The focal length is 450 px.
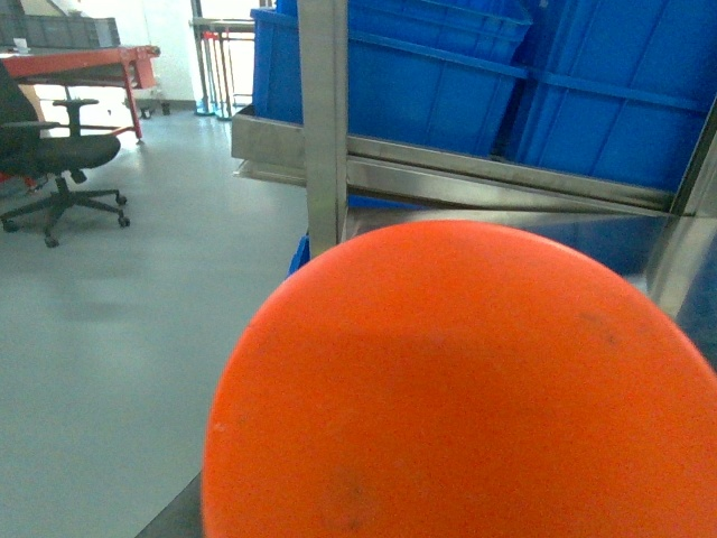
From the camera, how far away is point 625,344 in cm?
6.9

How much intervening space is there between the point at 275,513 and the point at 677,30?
893 millimetres

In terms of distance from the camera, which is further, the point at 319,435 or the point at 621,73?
the point at 621,73

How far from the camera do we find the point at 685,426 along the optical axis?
63mm

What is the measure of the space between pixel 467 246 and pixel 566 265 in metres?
0.017

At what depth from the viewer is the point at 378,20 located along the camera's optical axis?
736mm

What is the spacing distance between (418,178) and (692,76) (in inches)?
18.33

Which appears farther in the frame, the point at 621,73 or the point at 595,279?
the point at 621,73

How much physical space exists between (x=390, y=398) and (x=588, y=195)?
2.732 ft

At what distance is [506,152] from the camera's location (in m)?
0.870

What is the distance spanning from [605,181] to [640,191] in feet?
0.215

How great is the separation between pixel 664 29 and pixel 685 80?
89 mm

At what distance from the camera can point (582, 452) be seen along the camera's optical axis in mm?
61

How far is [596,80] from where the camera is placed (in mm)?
725

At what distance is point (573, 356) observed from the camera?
0.222 ft

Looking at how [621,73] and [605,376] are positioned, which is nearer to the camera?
[605,376]

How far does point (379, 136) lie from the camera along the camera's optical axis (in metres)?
0.832

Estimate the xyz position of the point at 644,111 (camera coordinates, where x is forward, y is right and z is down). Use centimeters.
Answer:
(74.3, 46.3, -28.0)

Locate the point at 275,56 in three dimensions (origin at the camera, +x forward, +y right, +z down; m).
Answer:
(0.732, -0.148, -0.364)

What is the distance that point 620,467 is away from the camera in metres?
0.060

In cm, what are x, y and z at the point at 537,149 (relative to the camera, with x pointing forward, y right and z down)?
(78.8, 30.0, -22.9)
